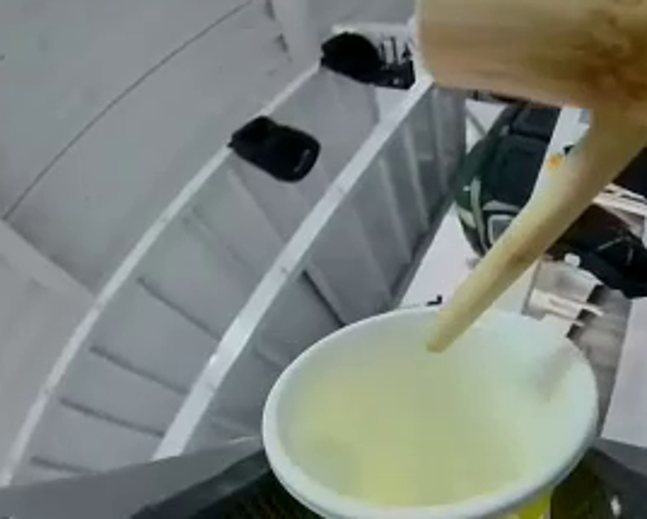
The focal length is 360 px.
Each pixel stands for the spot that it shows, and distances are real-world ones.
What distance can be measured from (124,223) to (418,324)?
2.144 m

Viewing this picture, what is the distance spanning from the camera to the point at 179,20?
1.762 metres

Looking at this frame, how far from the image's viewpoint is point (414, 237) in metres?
1.280

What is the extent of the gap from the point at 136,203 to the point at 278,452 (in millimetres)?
2152

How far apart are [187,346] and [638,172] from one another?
1.266 metres

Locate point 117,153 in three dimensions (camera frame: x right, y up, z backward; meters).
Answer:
(-1.047, 0.513, -1.785)

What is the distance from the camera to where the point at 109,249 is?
6.072 feet

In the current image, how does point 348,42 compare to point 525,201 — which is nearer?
point 525,201

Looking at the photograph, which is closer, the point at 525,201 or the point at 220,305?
the point at 525,201

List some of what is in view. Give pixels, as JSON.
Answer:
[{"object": "yellow cup", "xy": [428, 445]}]

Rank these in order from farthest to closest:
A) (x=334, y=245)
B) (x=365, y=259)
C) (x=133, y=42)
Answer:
(x=133, y=42) → (x=365, y=259) → (x=334, y=245)

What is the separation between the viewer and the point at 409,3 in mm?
3122

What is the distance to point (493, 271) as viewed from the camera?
6.6cm

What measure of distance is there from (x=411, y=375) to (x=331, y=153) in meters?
1.413

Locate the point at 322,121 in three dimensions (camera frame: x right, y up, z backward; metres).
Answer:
(-0.019, 0.500, -1.310)

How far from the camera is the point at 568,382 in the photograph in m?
0.065

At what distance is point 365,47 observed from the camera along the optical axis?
1029 mm

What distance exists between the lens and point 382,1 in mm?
2832
